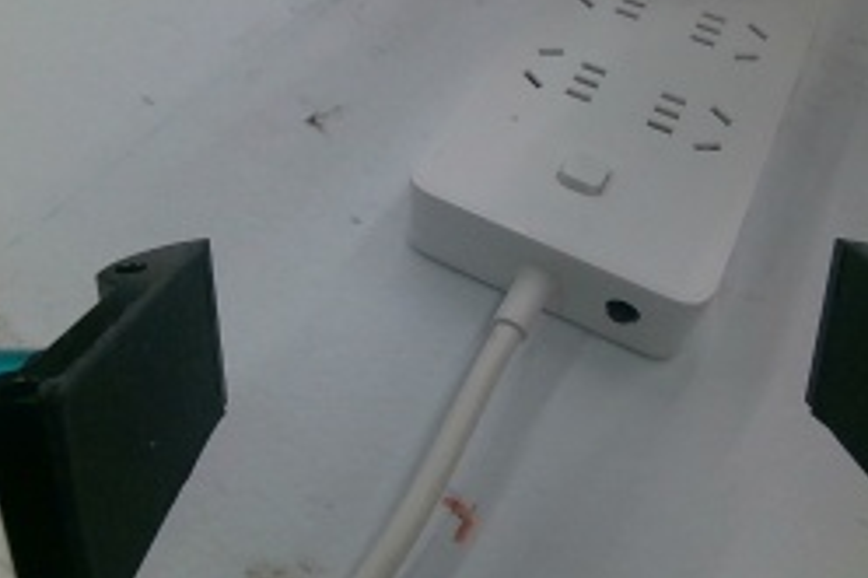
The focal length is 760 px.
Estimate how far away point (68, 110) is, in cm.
25.4
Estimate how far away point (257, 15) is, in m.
0.282
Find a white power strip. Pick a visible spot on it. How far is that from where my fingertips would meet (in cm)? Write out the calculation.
Where the fingertips would meet: pixel (513, 324), depth ~ 11.4 cm
White power strip: pixel (586, 176), depth ~ 20.3 cm
Forward = object depth - fingertip depth = 20.3 - 11.4 = 8.9 cm
Right of the fingertips ~ 2.7 cm
Down from the fingertips ~ -3.3 cm
Straight-line distance = sqrt(forward**2 + right**2 + down**2) = sqrt(8.9**2 + 2.7**2 + (-3.3)**2) = 9.9 cm
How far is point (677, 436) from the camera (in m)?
0.199
